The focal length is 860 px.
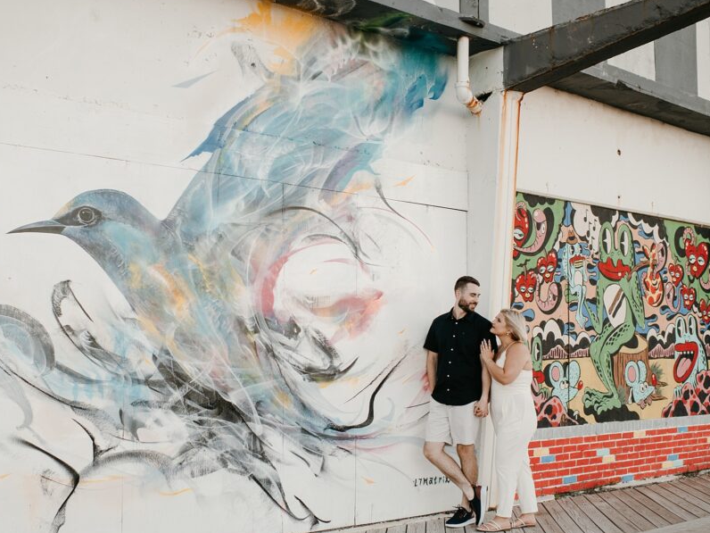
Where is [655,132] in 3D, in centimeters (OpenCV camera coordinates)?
(290, -129, 847)

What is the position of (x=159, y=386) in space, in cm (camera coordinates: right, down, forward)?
(-115, 70, 499)

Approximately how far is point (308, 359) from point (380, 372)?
652mm

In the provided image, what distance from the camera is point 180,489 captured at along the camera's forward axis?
16.5 feet

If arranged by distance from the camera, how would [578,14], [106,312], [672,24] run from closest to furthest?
1. [106,312]
2. [672,24]
3. [578,14]

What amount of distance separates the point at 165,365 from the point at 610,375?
4.54 meters

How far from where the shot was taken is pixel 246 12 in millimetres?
5569

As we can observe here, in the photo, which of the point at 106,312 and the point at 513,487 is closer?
the point at 106,312

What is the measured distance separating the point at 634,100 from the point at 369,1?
3.27 m

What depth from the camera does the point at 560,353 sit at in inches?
295

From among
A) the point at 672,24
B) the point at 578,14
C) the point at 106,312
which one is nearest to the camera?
the point at 106,312

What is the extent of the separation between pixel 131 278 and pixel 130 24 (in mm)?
1506

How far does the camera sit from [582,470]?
752cm

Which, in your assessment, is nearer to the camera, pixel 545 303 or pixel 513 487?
pixel 513 487

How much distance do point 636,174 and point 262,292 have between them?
4.37 metres

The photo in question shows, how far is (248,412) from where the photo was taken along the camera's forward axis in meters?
5.35

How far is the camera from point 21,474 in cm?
445

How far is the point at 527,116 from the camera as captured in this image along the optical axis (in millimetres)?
7206

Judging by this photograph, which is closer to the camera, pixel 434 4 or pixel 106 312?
pixel 106 312

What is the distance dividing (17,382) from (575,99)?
530cm

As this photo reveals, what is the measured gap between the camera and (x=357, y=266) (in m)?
6.03

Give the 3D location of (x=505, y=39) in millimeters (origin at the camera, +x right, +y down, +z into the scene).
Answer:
(1130, -1706, 6563)

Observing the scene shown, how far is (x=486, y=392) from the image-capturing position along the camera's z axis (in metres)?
6.12
